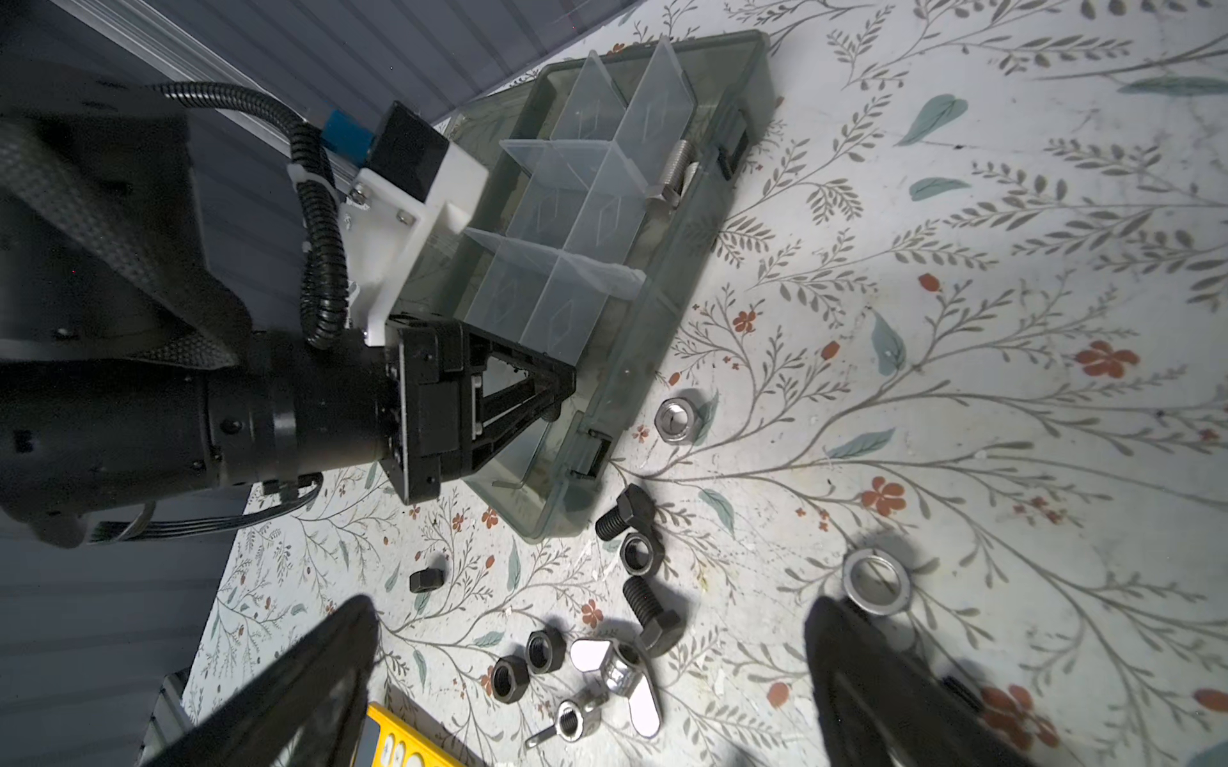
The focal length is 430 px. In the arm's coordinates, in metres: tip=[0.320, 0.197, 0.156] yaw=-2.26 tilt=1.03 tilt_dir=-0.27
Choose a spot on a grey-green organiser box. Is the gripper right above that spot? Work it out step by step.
Grey-green organiser box: at (641, 333)
Where the gripper would land: (758, 598)
Gap right in the image ≈ -0.035 m
Gap up in the image ≈ 0.128 m
Image right, in the arm's axes = (cos(yaw), sin(yaw)) = (cos(-2.26), sin(-2.26)) = (-0.636, -0.772)
Image up, in the arm's axes = (-sin(yaw), cos(yaw)) = (0.772, -0.636)
Move = gap right * image right + gap up * image up = -0.035 * (-0.636, -0.772) + 0.128 * (0.772, -0.636) = (0.121, -0.054) m
Target = tip + move = (0.320, 0.197) + (0.121, -0.054) = (0.441, 0.143) m
Length of the move = sqrt(0.121^2 + (-0.054)^2) = 0.133 m
Lined up (within 0.02 m)? 0.133 >= 0.02, so no
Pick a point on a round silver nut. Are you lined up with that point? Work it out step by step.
Round silver nut: at (867, 555)
Where the gripper would land: (758, 598)
Gap right in the image ≈ 0.049 m
Gap up in the image ≈ 0.016 m
Image right, in the arm's axes = (cos(yaw), sin(yaw)) = (cos(-2.26), sin(-2.26)) = (-0.636, -0.772)
Image up, in the arm's axes = (-sin(yaw), cos(yaw)) = (0.772, -0.636)
Move = gap right * image right + gap up * image up = 0.049 * (-0.636, -0.772) + 0.016 * (0.772, -0.636) = (-0.019, -0.048) m
Target = tip + move = (0.320, 0.197) + (-0.019, -0.048) = (0.301, 0.149) m
Length of the move = sqrt((-0.019)^2 + (-0.048)^2) = 0.052 m
Lined up (within 0.02 m)? 0.052 >= 0.02, so no
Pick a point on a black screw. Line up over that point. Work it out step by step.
Black screw: at (662, 624)
Where the gripper would land: (758, 598)
Gap right in the image ≈ -0.042 m
Gap up in the image ≈ -0.010 m
Image right, in the arm's axes = (cos(yaw), sin(yaw)) = (cos(-2.26), sin(-2.26)) = (-0.636, -0.772)
Image up, in the arm's axes = (-sin(yaw), cos(yaw)) = (0.772, -0.636)
Move = gap right * image right + gap up * image up = -0.042 * (-0.636, -0.772) + (-0.010) * (0.772, -0.636) = (0.019, 0.039) m
Target = tip + move = (0.320, 0.197) + (0.019, 0.039) = (0.339, 0.236) m
Length of the move = sqrt(0.019^2 + 0.039^2) = 0.043 m
Lined up to begin with (within 0.02 m)? 0.043 >= 0.02, so no
